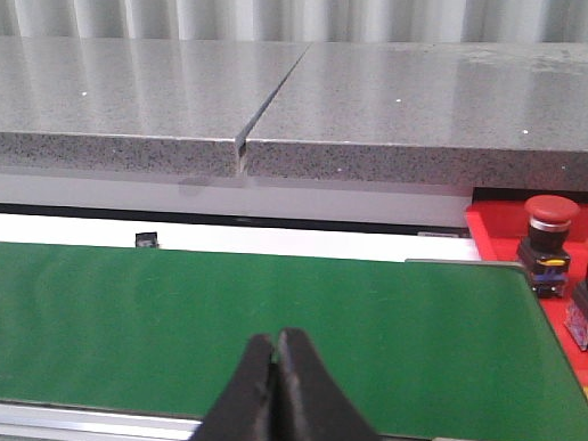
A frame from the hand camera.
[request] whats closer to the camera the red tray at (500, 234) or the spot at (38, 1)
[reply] The red tray at (500, 234).
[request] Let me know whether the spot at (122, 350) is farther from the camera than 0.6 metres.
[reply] No.
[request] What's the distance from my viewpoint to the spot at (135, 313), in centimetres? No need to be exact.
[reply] ~32 centimetres.
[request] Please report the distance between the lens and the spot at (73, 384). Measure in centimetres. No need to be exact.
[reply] ~27 centimetres.
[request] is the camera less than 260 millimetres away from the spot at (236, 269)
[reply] No.
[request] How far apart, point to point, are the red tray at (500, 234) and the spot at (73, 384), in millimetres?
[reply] ~410 millimetres.
